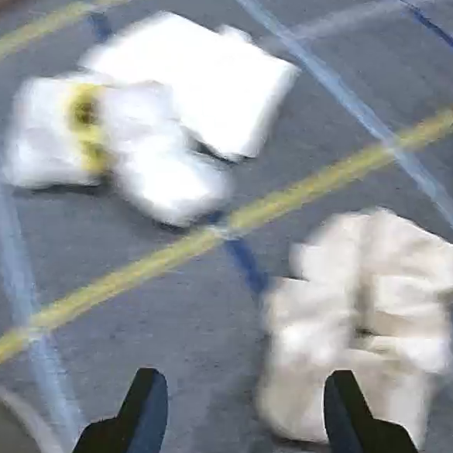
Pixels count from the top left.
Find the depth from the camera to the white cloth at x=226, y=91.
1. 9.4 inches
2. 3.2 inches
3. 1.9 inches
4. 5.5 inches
1
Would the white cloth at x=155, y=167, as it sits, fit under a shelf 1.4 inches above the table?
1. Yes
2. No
2
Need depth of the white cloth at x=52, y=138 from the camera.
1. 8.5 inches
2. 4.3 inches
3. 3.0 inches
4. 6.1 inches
1
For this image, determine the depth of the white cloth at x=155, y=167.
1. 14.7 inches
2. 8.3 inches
2
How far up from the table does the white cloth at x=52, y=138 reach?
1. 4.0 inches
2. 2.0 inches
2
